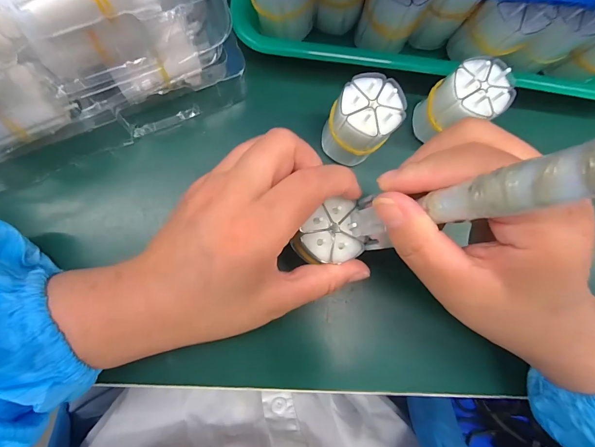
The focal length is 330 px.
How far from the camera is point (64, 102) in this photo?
0.206 meters

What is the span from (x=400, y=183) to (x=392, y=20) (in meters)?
0.126

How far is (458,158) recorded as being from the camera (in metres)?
0.141

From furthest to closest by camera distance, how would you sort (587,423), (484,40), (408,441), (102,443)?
(408,441), (102,443), (484,40), (587,423)

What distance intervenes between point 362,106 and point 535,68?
174 mm

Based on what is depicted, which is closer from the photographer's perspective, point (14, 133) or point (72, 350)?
point (72, 350)

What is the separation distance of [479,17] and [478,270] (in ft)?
0.589

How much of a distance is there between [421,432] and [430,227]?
0.785 feet

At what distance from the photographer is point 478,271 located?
0.146m

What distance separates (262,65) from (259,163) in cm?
12.2

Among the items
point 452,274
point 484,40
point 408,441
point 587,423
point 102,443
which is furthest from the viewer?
point 408,441

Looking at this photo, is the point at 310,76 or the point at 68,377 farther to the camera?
the point at 310,76

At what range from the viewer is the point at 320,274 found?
18.3 centimetres

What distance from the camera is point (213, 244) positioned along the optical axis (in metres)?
0.150

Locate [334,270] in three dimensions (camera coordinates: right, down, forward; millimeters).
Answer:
(21, 26, 185)

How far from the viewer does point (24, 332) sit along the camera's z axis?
151 mm

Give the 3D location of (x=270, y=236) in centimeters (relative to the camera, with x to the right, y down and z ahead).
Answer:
(-1.2, 0.6, 15.0)

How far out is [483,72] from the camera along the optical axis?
0.206 meters

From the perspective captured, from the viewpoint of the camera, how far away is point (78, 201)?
303mm

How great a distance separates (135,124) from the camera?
22.6 cm

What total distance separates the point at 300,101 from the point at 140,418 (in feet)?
0.980

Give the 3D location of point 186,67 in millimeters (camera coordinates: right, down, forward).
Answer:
(-74, -104, 219)
